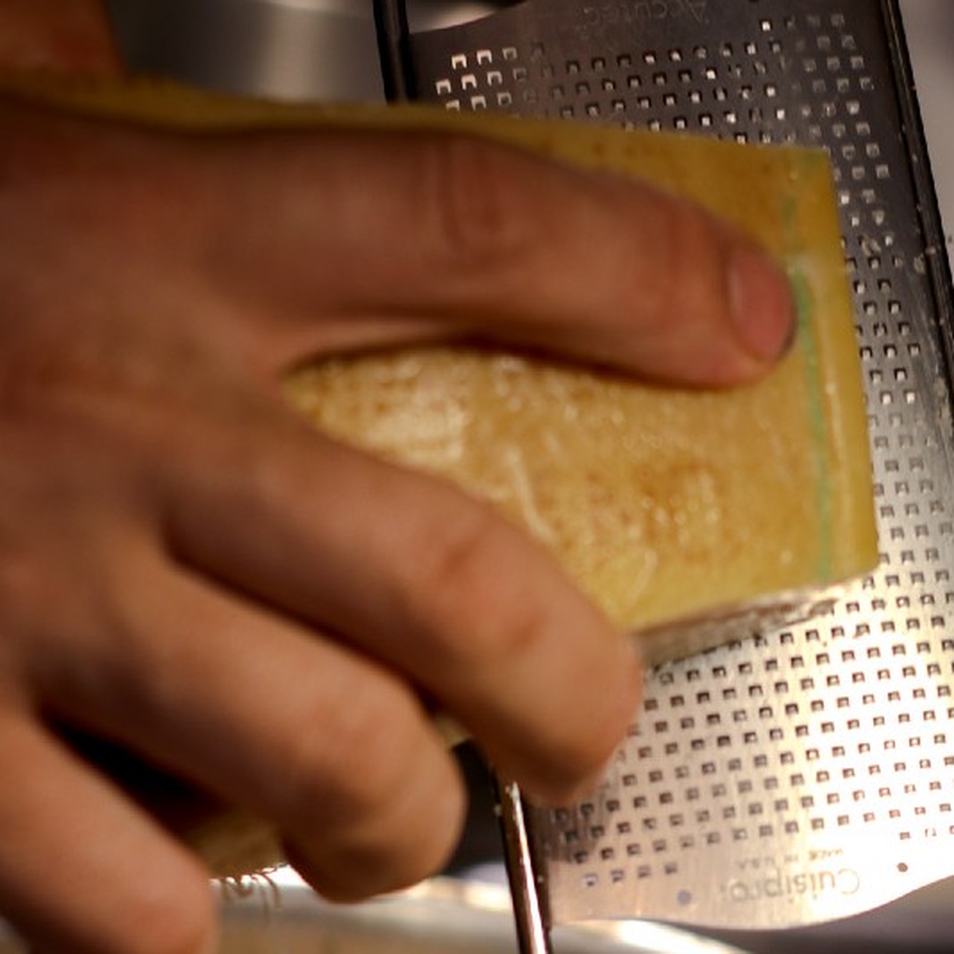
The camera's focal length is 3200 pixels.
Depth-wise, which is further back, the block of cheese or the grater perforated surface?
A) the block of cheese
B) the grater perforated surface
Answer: B)
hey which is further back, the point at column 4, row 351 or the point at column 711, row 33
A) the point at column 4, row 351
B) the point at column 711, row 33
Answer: B)
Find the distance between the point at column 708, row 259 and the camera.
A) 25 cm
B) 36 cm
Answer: B)
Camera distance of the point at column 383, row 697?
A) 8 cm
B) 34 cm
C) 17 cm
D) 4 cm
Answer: B)
